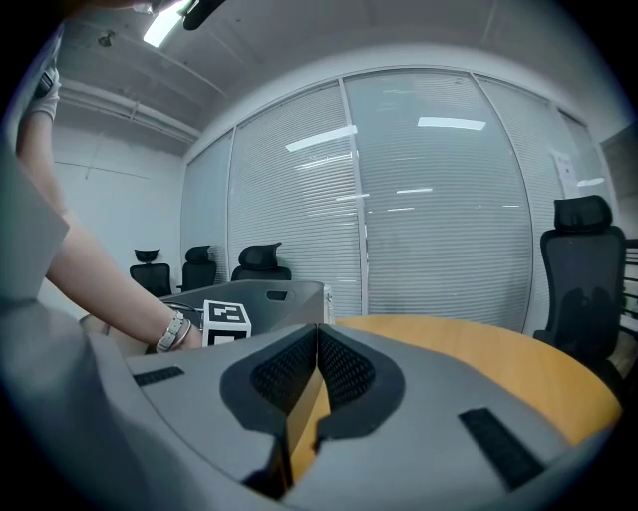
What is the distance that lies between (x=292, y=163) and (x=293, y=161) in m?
0.016

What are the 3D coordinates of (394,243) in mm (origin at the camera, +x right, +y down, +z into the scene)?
(399, -50, 755)

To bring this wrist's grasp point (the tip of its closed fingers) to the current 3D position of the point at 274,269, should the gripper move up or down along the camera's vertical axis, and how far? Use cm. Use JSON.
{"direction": "down", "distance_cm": 4.6}

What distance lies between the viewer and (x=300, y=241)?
3.114ft

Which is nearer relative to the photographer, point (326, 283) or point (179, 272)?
point (326, 283)

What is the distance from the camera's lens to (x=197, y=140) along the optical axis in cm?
149.5

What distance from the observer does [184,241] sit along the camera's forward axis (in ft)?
5.067

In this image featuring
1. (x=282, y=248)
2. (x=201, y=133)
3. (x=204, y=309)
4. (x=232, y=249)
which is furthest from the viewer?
(x=201, y=133)

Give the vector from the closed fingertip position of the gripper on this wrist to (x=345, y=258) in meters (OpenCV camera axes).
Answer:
(0.156, -0.015, 0.747)

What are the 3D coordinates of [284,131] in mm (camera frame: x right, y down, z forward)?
(-273, -949, 977)

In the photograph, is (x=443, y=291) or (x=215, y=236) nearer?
(x=443, y=291)

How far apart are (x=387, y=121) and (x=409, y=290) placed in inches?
40.53

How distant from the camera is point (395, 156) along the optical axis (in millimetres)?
723

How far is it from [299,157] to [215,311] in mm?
1055

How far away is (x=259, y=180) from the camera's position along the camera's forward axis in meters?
1.062

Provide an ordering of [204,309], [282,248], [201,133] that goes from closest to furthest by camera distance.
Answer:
[204,309], [282,248], [201,133]

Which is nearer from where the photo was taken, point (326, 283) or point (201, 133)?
point (326, 283)

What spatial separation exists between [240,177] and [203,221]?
0.670 m

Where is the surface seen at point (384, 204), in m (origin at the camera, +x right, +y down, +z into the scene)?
(0.354, -0.264, 0.765)

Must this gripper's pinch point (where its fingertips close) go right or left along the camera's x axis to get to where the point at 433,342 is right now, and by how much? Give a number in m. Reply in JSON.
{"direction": "right", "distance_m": 0.379}

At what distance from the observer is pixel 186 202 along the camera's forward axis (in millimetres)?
1528

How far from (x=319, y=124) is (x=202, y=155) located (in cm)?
159.6

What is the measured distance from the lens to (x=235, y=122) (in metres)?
1.174

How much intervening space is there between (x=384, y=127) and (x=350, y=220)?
2.092 ft

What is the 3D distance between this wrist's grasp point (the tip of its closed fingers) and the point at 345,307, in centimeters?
82.1

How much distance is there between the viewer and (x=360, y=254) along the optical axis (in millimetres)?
817

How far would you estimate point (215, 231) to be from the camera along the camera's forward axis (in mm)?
1270
